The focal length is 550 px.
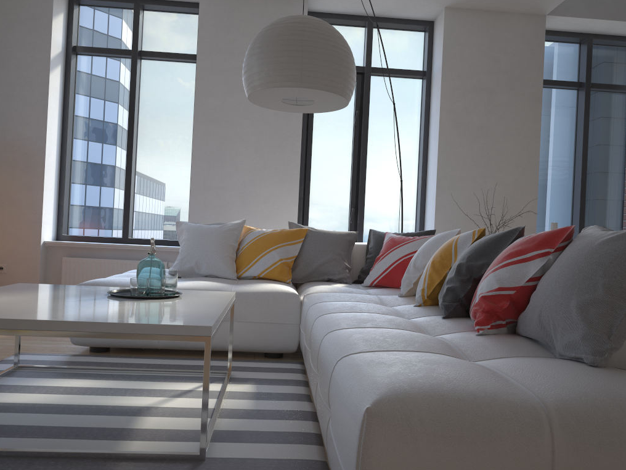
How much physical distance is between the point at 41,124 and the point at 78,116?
0.52m

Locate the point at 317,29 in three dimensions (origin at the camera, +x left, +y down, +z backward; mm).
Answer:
(-19, -995, -2654)

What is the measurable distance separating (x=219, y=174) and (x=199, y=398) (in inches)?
116

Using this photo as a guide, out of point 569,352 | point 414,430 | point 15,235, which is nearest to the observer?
point 414,430

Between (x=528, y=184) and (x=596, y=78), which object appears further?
(x=596, y=78)

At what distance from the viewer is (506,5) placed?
5.11m

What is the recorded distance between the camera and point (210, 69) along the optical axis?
16.5 feet

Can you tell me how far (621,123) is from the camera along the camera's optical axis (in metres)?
5.81

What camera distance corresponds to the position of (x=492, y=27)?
206 inches

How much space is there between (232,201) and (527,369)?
3.91 metres

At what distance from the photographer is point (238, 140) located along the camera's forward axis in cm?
506

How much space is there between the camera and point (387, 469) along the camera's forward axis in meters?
1.10

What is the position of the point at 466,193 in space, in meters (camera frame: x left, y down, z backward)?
(-1.46, -0.40, -5.21)

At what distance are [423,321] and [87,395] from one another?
1.48 meters

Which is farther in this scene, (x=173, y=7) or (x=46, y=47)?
(x=173, y=7)

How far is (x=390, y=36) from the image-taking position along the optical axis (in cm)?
563

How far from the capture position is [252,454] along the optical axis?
183 centimetres

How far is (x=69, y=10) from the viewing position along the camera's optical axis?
528cm

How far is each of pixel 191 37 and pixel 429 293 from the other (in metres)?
4.02

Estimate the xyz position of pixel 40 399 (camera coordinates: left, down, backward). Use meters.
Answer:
(1.14, 0.69, -2.29)

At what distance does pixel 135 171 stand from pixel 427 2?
3.25m

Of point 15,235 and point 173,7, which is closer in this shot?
point 15,235

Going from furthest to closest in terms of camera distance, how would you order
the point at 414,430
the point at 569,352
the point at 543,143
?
the point at 543,143 → the point at 569,352 → the point at 414,430
